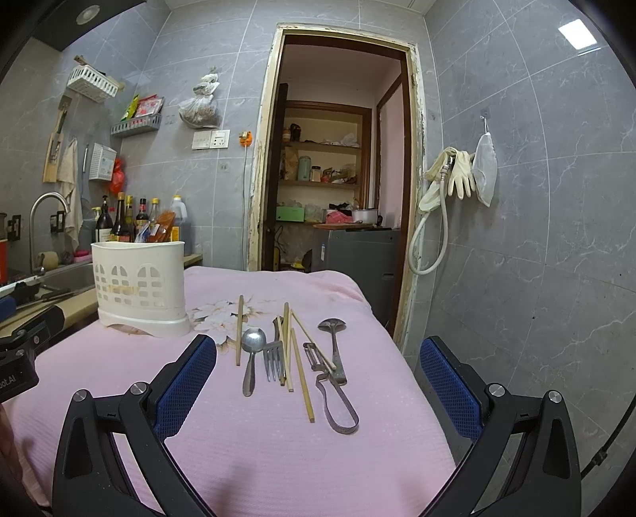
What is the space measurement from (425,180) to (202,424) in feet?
3.771

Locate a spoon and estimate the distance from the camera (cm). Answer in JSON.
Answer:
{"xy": [252, 358], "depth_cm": 27.8}

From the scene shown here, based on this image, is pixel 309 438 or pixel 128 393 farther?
pixel 309 438

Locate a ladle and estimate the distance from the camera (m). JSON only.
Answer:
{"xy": [333, 338], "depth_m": 0.330}

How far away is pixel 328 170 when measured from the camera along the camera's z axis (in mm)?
2232

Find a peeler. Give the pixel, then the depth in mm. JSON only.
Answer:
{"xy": [332, 387], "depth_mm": 232}

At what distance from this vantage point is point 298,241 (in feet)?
7.661

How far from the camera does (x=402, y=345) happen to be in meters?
1.140

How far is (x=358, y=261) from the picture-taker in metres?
1.422

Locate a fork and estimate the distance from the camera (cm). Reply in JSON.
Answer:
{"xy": [274, 358], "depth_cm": 28.2}

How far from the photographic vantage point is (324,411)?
0.647ft

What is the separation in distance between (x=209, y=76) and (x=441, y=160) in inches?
42.21

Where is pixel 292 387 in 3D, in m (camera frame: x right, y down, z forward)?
(-0.024, 0.124, 0.227)

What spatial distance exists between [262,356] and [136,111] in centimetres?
123.3

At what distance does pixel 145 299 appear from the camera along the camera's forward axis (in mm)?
280

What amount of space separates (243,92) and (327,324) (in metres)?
1.058

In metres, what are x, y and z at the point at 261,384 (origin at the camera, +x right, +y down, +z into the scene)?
(-0.057, 0.124, 0.231)

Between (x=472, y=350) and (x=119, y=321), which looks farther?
(x=472, y=350)

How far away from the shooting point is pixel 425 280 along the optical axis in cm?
106.5

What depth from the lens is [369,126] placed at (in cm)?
206.0

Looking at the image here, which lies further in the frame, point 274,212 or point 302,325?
point 274,212
